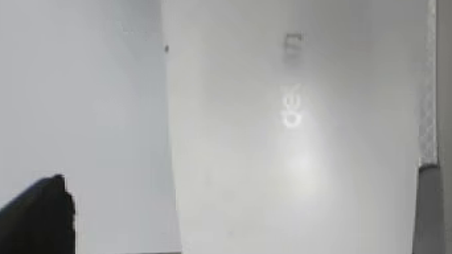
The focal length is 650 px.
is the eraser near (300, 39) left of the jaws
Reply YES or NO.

NO

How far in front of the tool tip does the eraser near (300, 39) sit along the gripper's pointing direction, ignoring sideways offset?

4.5cm

